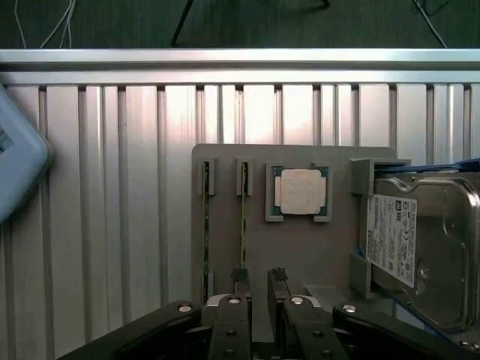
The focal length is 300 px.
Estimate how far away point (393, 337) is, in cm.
8.4
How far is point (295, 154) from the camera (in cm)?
29.6
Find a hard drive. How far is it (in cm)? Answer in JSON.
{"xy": [436, 204], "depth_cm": 18.3}
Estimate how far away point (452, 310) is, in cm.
16.9
